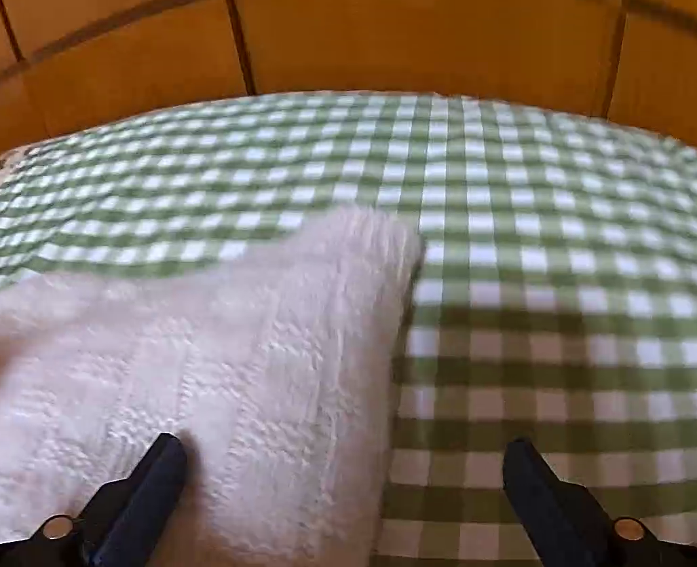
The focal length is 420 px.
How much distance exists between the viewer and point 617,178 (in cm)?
26.5

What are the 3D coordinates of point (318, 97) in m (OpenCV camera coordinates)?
(-0.029, -0.186, 0.388)

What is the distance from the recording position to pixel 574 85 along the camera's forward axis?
0.369 m

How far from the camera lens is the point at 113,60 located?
437 mm

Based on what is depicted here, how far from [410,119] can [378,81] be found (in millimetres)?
125

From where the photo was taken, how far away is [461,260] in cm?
22.0

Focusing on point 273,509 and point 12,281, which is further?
point 12,281

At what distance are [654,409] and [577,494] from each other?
0.113 meters

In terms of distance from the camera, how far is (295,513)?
0.321 ft

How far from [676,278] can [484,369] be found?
0.146 metres

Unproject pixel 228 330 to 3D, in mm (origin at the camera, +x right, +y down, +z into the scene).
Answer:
(-40, 15, 136)

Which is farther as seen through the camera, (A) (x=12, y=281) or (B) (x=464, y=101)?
(B) (x=464, y=101)

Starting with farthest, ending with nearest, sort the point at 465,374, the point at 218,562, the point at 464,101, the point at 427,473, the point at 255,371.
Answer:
1. the point at 464,101
2. the point at 465,374
3. the point at 427,473
4. the point at 255,371
5. the point at 218,562

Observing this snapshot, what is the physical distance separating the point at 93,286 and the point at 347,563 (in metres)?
0.163

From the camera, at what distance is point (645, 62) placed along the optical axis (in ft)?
1.038

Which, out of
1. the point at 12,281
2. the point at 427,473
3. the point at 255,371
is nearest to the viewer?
the point at 255,371

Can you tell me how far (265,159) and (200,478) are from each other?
0.899ft

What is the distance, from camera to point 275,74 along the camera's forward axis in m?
0.444

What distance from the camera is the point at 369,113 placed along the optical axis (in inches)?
13.94

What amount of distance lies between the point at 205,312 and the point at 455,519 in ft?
0.387

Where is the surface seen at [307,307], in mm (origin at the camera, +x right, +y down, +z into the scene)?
(-14, 8, 143)

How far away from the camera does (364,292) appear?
0.509 ft
